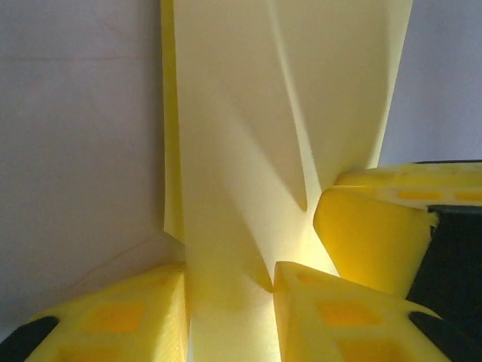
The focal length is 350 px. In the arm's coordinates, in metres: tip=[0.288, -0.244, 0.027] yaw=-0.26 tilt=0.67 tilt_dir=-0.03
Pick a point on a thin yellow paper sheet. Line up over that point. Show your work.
Thin yellow paper sheet: at (289, 33)
Spot straight below the gripper: (211, 262)
Error right in the picture ≈ 0.028 m
Error up in the picture ≈ 0.063 m
Picture right, in the arm's axes = (cos(yaw), sin(yaw)) = (cos(-0.26), sin(-0.26)) = (0.966, -0.257)
Picture up, in the arm's axes = (-sin(yaw), cos(yaw)) = (0.257, 0.966)
Move = error right * picture right + error up * picture up = 0.028 * (0.966, -0.257) + 0.063 * (0.257, 0.966) = (0.043, 0.054) m
Goal = tip + move = (0.288, -0.244) + (0.043, 0.054) = (0.331, -0.190) m
Length of the move = sqrt(0.043^2 + 0.054^2) = 0.069 m
Lined up to begin with (within 0.02 m)? 0.069 >= 0.02, so no
